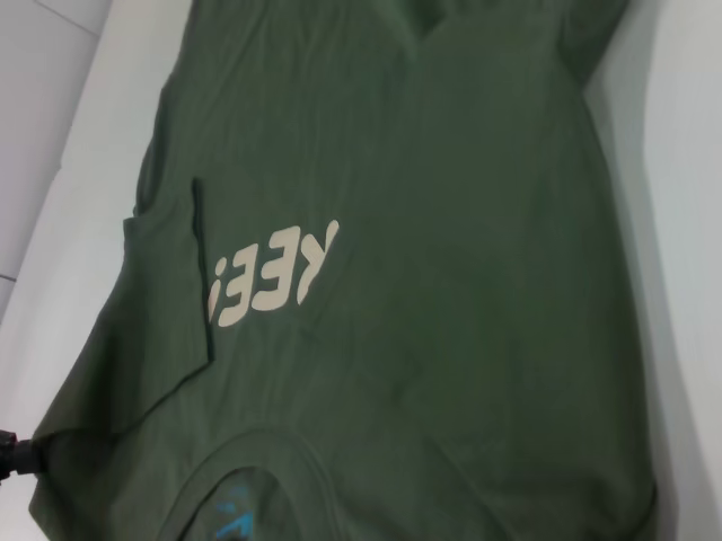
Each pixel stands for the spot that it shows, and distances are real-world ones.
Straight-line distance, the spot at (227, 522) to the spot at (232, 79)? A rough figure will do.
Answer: approximately 35 cm
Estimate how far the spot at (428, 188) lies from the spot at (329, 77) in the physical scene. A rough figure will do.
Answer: approximately 15 cm
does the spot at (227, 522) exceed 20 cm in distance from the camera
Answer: yes
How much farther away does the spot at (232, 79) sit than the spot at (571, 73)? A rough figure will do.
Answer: approximately 28 cm
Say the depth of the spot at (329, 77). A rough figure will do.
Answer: approximately 44 cm
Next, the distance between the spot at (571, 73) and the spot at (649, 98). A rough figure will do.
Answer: approximately 3 cm
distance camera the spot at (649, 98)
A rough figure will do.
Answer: approximately 28 cm
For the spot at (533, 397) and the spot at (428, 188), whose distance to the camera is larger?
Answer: the spot at (428, 188)
